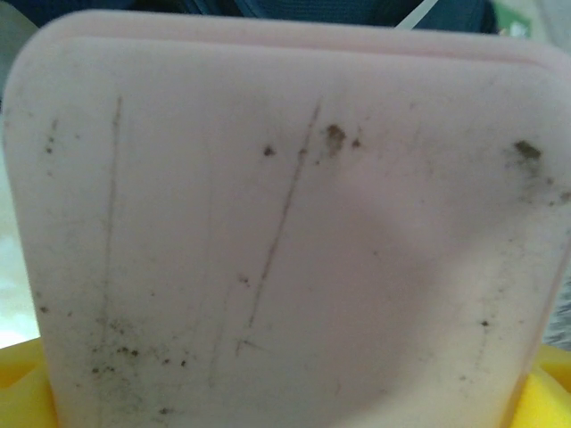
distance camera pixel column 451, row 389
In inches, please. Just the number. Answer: 2.5
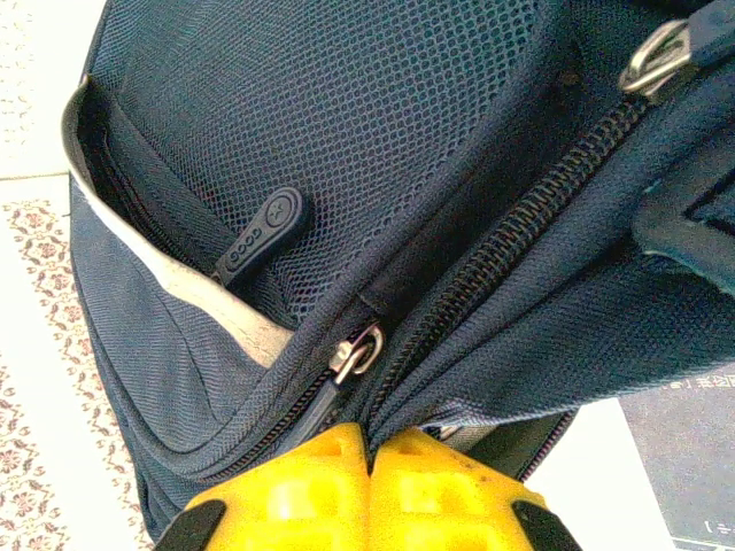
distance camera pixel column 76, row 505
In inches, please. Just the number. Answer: 24.3
